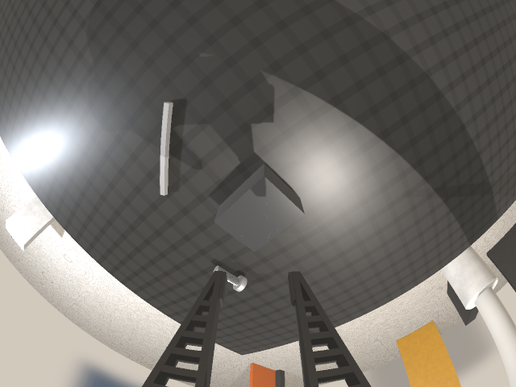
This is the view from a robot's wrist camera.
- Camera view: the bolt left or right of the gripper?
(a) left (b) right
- a
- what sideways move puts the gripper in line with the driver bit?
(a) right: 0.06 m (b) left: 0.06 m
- b
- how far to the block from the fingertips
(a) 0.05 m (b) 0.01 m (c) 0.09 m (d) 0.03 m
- a
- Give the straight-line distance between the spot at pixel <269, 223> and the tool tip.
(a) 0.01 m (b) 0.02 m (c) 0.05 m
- c
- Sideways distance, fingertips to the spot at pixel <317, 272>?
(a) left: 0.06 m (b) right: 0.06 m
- b
